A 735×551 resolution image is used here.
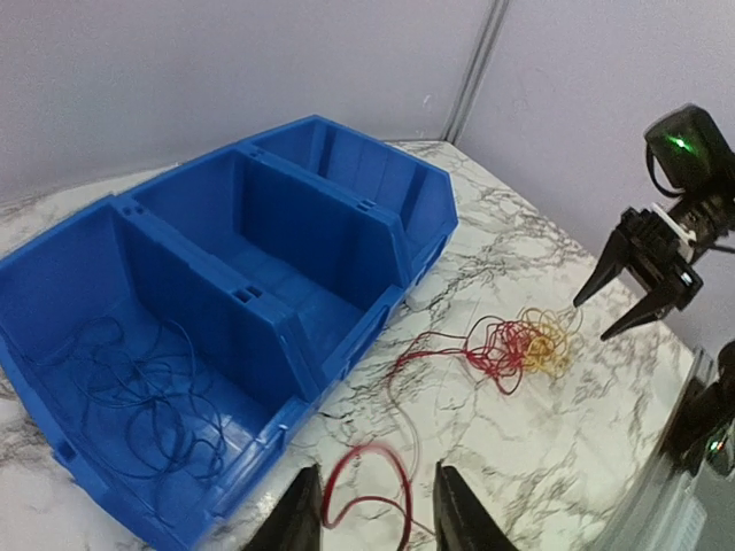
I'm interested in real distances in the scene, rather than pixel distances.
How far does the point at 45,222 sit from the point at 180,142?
0.250m

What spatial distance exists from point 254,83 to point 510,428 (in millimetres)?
599

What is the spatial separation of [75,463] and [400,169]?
442 mm

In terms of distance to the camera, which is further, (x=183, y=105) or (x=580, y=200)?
(x=580, y=200)

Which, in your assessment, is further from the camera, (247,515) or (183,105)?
(183,105)

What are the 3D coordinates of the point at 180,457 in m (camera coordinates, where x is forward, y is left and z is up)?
(0.248, 0.146, -0.131)

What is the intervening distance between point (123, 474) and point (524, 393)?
37.9 cm

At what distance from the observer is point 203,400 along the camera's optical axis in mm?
286

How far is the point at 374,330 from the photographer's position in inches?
13.81

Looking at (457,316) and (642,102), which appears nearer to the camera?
(457,316)

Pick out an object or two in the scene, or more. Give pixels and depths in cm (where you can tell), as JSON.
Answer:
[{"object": "dark blue cable", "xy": [128, 392]}, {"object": "tabletop", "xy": [540, 449], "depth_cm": 33.3}]

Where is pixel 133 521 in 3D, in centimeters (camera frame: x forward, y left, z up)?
(14.2, 12.0, -11.8)

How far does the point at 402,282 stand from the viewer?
14.24 inches

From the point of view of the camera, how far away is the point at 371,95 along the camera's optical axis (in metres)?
0.693

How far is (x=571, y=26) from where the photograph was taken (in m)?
0.579

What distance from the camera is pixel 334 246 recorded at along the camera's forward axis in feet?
1.244

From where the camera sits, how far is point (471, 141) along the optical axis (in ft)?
2.846

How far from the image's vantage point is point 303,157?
50.5 centimetres
